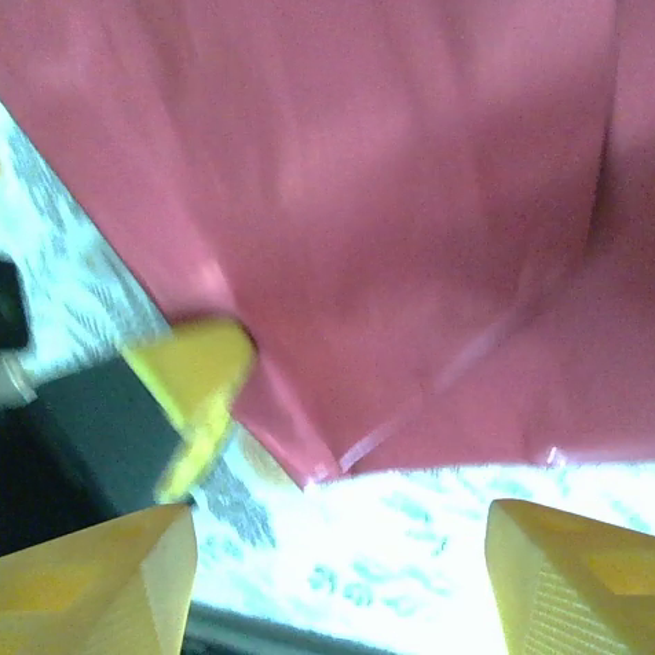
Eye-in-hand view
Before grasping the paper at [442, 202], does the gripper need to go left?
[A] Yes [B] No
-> B
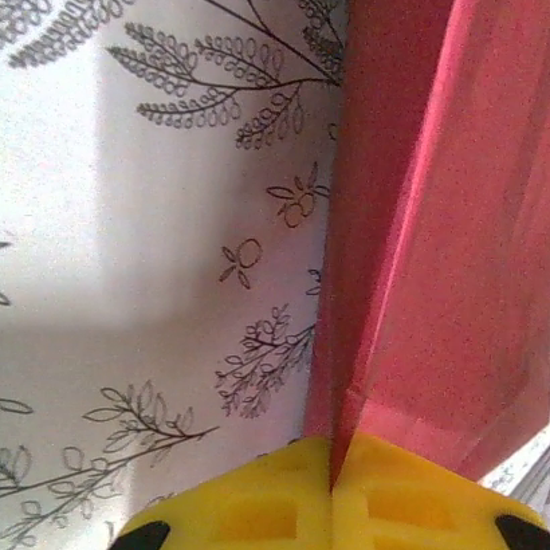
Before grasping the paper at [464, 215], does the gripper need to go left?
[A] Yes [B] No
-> B
